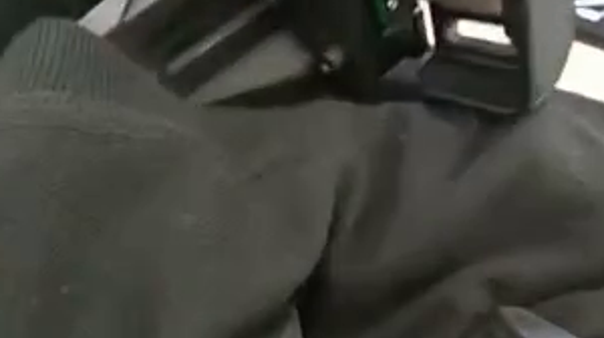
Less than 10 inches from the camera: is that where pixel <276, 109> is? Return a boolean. true
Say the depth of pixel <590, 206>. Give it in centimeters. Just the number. 11.7
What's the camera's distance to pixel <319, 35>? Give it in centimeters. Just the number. 13.5
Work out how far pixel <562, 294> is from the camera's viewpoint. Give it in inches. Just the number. 4.3
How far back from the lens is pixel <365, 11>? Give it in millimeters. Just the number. 133
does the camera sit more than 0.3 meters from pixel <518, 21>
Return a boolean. false
